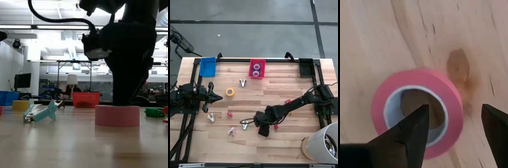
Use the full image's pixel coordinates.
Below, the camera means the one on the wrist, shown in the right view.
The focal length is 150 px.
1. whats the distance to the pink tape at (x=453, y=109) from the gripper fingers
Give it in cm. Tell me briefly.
From the end effector fingertips to the pink tape at (x=453, y=109) it is 0.9 cm.
